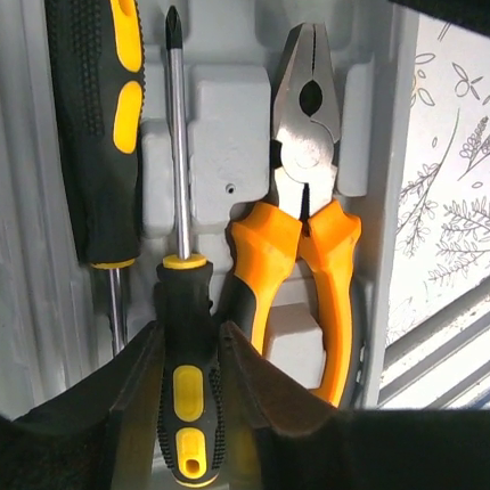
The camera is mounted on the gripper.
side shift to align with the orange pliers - 4 centimetres to the right.
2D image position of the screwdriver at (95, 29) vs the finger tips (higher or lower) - Higher.
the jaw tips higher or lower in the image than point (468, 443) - Higher.
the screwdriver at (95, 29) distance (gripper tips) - 9 centimetres.
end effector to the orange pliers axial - 3 centimetres.
